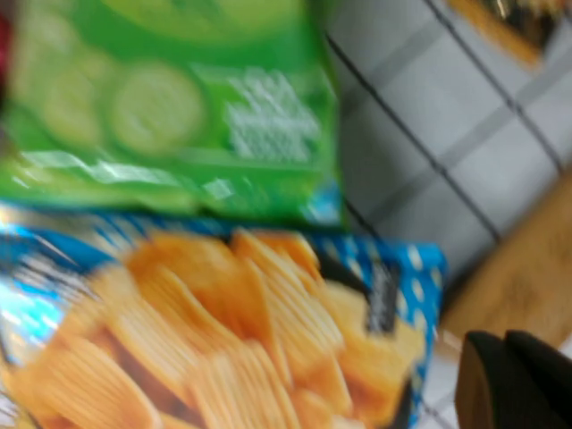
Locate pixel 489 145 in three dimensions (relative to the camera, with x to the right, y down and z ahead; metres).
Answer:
(0.091, -0.036, 0.243)

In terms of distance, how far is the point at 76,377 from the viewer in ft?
0.625

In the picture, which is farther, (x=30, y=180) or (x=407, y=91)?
(x=407, y=91)

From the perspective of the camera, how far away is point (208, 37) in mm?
169

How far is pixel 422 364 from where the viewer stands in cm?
21.6

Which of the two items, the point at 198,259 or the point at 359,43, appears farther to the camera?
the point at 359,43

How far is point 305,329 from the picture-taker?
197mm

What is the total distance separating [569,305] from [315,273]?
125 mm

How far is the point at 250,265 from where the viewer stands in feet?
0.630

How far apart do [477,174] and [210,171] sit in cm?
13.0

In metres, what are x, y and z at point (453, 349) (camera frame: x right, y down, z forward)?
(0.078, 0.057, 0.253)

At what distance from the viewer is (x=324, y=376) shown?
202 millimetres

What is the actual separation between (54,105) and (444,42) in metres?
0.159

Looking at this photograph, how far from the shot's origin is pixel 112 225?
0.597 ft

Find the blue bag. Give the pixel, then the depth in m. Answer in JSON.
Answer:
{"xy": [222, 339], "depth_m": 0.192}

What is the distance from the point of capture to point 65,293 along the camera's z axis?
0.184 m

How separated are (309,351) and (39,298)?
0.095 metres
